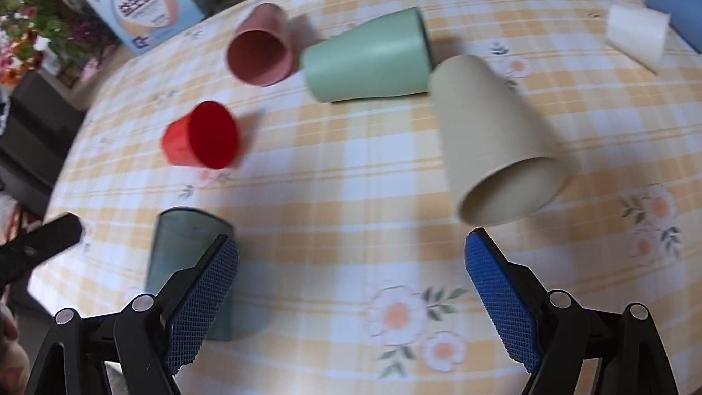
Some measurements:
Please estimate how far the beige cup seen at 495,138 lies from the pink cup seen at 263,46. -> Best guess: 29.3 cm.
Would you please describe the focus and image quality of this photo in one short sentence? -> The photo is bright but somewhat soft and blurry.
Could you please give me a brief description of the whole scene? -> Several cups in different colours are scattered over a table covered with a checked, flower-patterned cloth, and many of them are lying on their sides. Two black gripper fingers with textured blue pads reach in from the bottom of the view. Part of a light blue box and some flowers can be seen towards the top left.
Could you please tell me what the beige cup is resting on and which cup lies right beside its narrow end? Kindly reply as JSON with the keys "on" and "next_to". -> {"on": "tablecloth", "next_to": "light green cup"}
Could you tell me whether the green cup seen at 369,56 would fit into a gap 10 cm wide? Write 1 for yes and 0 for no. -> 1
